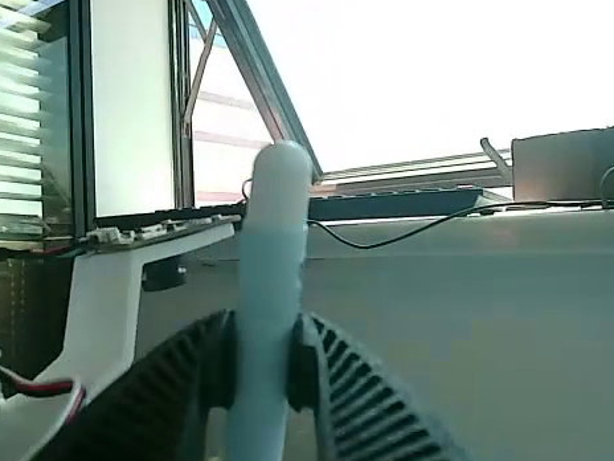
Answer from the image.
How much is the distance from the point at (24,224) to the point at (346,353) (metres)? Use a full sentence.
Measured in 3D, the distance from the point at (24,224) to the point at (346,353) is 0.723 m.
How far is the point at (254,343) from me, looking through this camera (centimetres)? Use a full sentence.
The point at (254,343) lies at roughly 12.2 cm from the camera.
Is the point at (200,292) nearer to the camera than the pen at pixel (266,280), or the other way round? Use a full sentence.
Comparing the pen at pixel (266,280) and the point at (200,292), the smaller distance from the camera belongs to the pen at pixel (266,280).
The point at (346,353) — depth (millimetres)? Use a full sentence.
The distance from the camera to the point at (346,353) is 113 mm.
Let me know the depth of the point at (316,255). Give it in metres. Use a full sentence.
The point at (316,255) appears at a camera distance of 0.523 m.
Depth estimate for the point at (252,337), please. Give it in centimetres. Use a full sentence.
Relative to the camera, the point at (252,337) sits at a depth of 12.2 cm.
